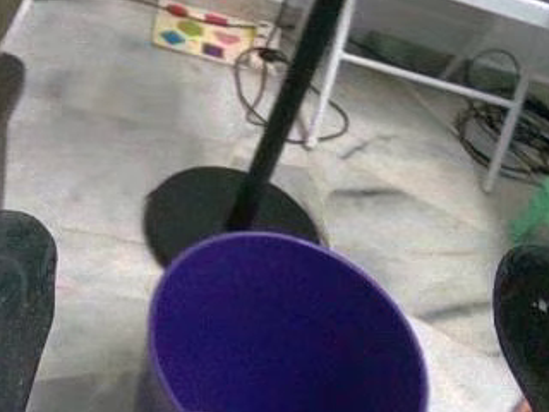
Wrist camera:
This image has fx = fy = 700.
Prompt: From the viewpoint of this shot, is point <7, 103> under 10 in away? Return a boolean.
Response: false

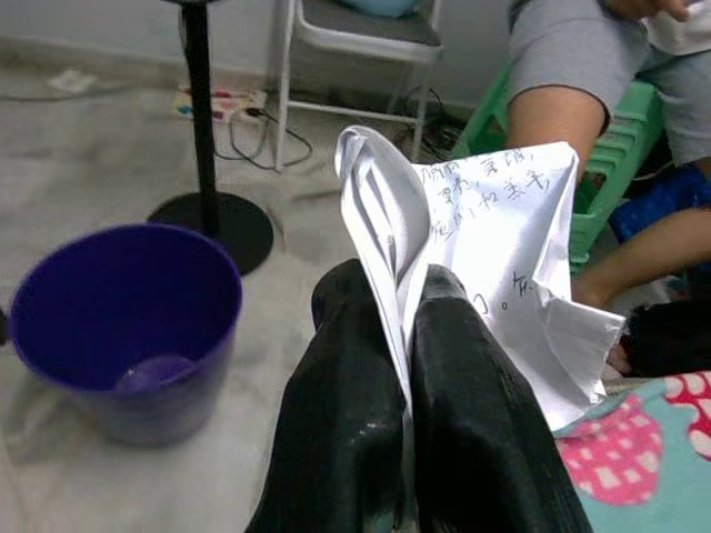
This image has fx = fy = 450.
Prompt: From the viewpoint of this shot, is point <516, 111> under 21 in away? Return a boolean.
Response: false

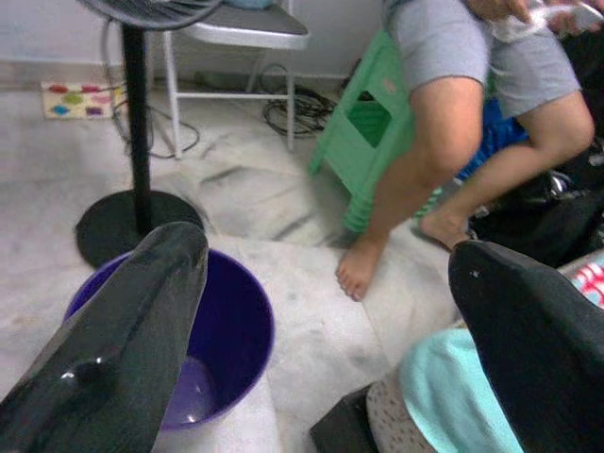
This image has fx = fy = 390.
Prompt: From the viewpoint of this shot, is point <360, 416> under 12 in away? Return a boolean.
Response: false

